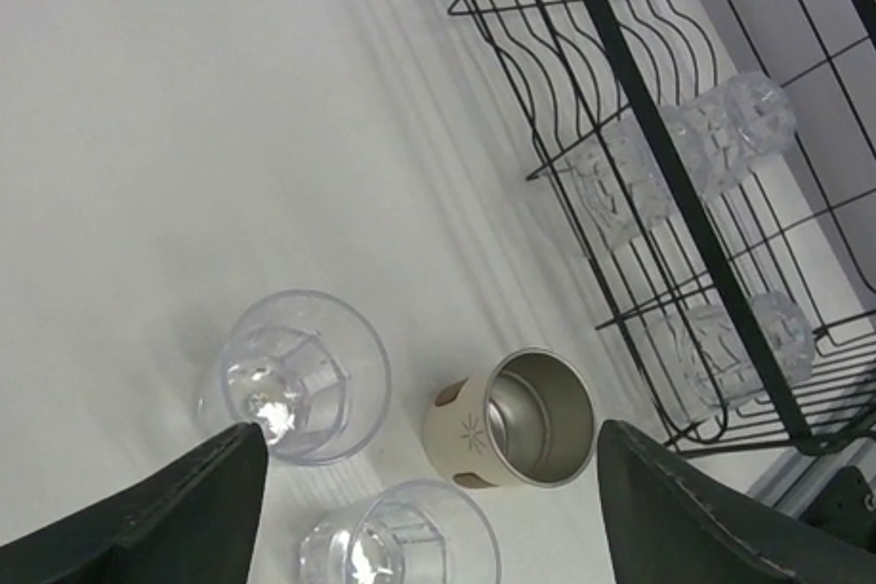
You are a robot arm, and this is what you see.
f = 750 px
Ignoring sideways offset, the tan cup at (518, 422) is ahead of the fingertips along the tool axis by 186 mm.
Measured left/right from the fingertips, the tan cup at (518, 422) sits 56 mm to the right.
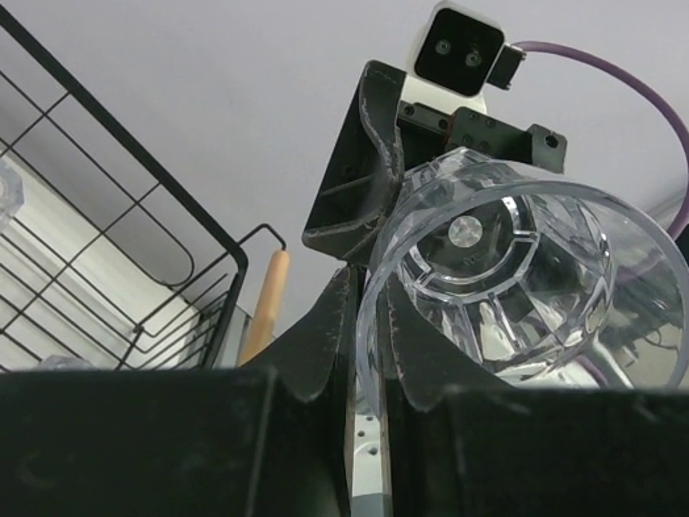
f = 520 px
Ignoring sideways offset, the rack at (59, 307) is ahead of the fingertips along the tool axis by 162 mm.
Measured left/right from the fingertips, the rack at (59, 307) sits 291 mm to the left.
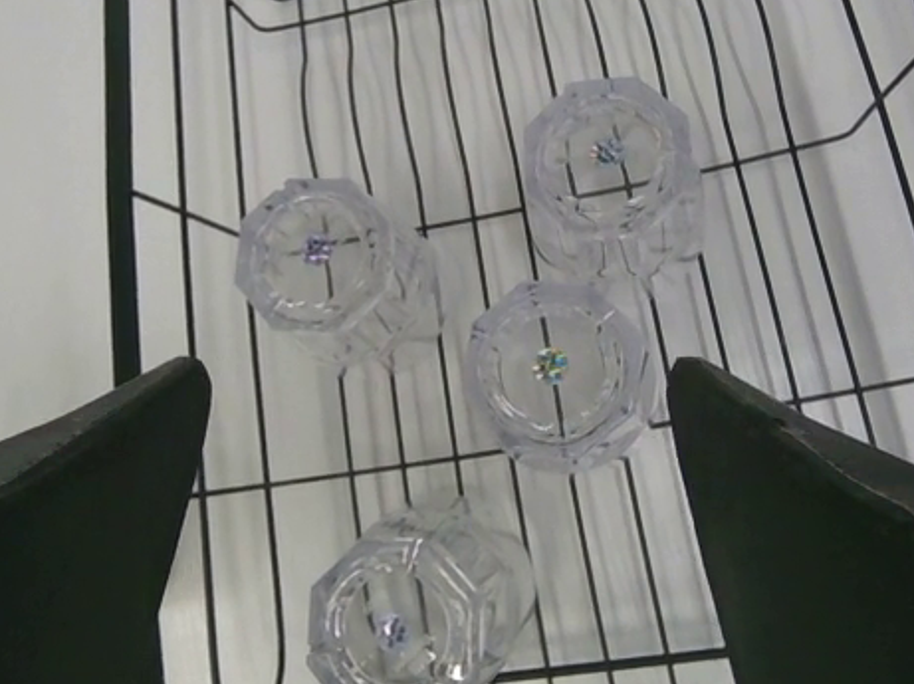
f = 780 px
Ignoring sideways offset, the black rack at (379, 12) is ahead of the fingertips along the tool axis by 324 mm.
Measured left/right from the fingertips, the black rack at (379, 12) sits 40 mm to the left.
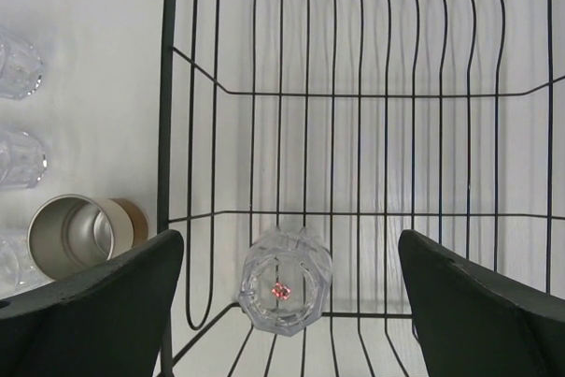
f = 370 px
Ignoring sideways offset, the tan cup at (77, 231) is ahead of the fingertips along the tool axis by 114 mm.
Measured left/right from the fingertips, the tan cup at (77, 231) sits 211 mm to the left.
